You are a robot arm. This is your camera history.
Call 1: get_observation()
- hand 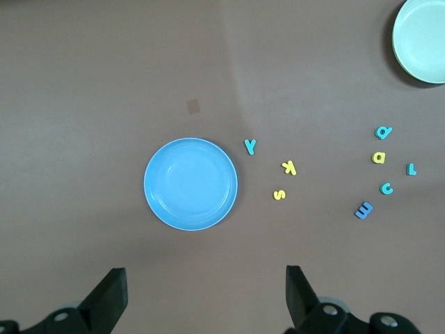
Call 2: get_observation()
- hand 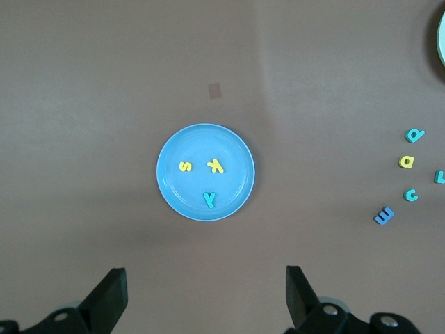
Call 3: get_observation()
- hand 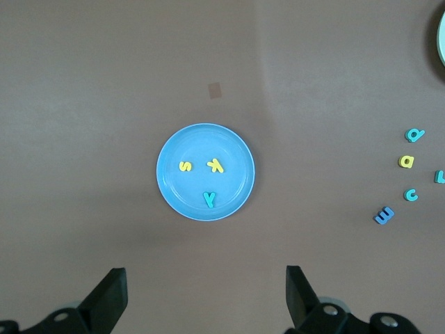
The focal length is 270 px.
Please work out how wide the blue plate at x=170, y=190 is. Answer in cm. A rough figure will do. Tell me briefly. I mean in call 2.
Something like 20 centimeters.
